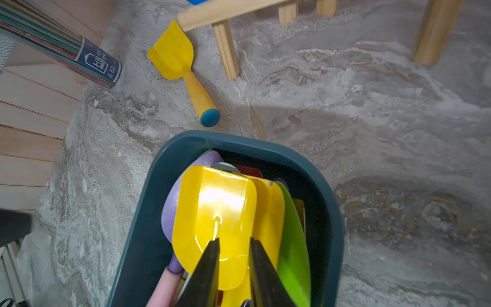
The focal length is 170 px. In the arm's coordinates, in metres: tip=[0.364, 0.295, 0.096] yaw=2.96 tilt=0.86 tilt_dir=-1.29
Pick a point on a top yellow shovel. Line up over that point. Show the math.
Top yellow shovel: pixel (212, 212)
Where the gripper would land: (276, 230)
Gap right in the image ≈ -0.033 m
Gap up in the image ≈ 0.017 m
Image right, in the arm's axes = (cos(yaw), sin(yaw)) = (cos(2.96), sin(2.96)) = (-0.984, 0.181)
Image up, in the arm's axes = (-sin(yaw), cos(yaw)) = (-0.181, -0.984)
Move = gap right · image right + gap up · image up = -0.033 · (-0.984, 0.181) + 0.017 · (-0.181, -0.984) = (0.029, -0.023) m
New position = tip + move = (0.364, 0.295) + (0.029, -0.023) = (0.393, 0.272) m
Distance to move = √(0.029² + (-0.023)²) = 0.037 m
Lined up before the move (within 0.02 m)? 0.037 ≥ 0.02, so no
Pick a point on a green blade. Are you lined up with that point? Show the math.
Green blade: pixel (292, 239)
Where the gripper would land: (276, 230)
Gap right in the image ≈ 0.025 m
Gap up in the image ≈ 0.003 m
Image right, in the arm's axes = (cos(yaw), sin(yaw)) = (cos(2.96), sin(2.96)) = (-0.984, 0.181)
Image up, in the arm's axes = (-sin(yaw), cos(yaw)) = (-0.181, -0.984)
Move = gap right · image right + gap up · image up = 0.025 · (-0.984, 0.181) + 0.003 · (-0.181, -0.984) = (-0.025, 0.002) m
New position = tip + move = (0.364, 0.295) + (-0.025, 0.002) = (0.339, 0.297) m
Distance to move = √((-0.025)² + 0.002²) = 0.025 m
Lined up (within 0.02 m)? 0.025 ≥ 0.02, so no
